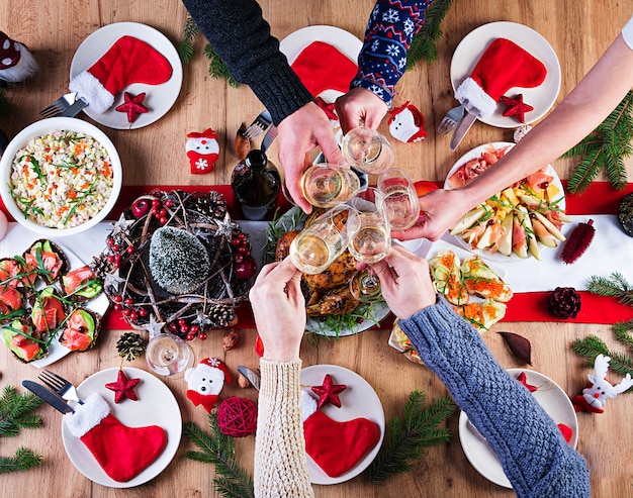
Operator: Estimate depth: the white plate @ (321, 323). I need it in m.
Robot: The distance between the lens and the white plate @ (321, 323) is 1.45 meters.
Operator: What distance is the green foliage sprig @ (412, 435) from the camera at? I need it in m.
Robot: The camera sees the green foliage sprig @ (412, 435) at a depth of 1.49 meters.
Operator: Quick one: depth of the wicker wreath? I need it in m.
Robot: The wicker wreath has a depth from the camera of 1.33 meters.
